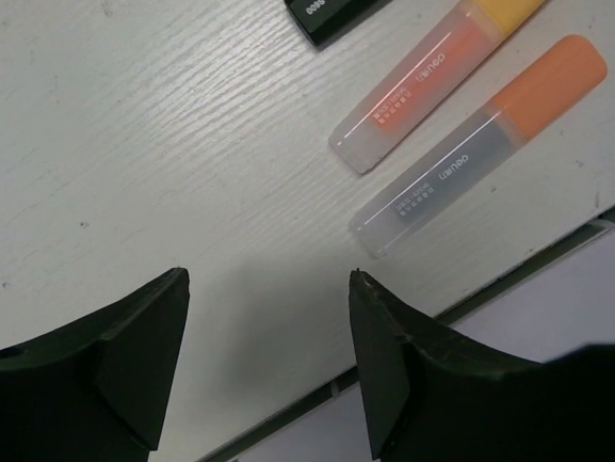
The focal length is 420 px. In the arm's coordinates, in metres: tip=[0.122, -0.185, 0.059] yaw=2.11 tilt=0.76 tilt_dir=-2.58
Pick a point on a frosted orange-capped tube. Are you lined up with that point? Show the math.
Frosted orange-capped tube: at (561, 78)
Spot straight below the gripper: (273, 254)
Error right in the picture ≈ 0.115 m
Error up in the picture ≈ 0.076 m
Picture right, in the arm's axes = (cos(yaw), sin(yaw)) = (cos(2.11), sin(2.11)) = (-0.513, 0.858)
Picture up, in the arm's axes = (-sin(yaw), cos(yaw)) = (-0.858, -0.513)
Move = error right × picture right + error up × picture up = 0.115 × (-0.513, 0.858) + 0.076 × (-0.858, -0.513) = (-0.124, 0.060) m
New position = tip + move = (0.122, -0.185) + (-0.124, 0.060) = (-0.002, -0.125) m
Distance to move = √((-0.124)² + 0.060²) = 0.138 m
Lined up (within 0.02 m)? 0.138 ≥ 0.02, so no
